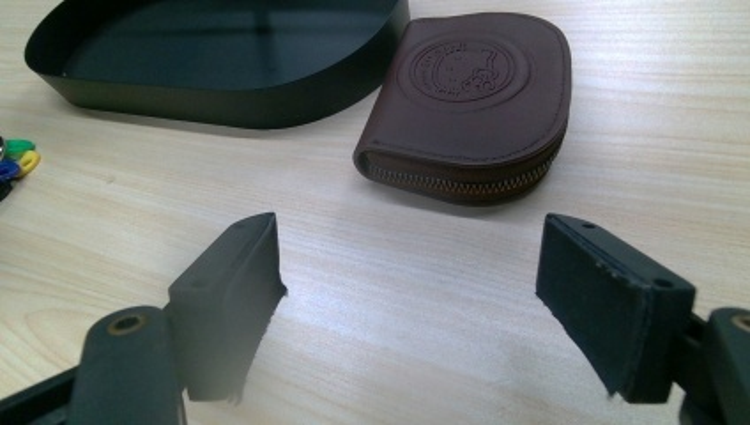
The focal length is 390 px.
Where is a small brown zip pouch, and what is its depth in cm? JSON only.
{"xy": [464, 131], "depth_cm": 15.8}
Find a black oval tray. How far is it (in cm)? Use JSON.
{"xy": [252, 64], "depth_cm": 25.9}
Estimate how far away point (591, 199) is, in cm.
16.0
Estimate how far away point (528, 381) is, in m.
0.128
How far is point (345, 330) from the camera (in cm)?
15.0
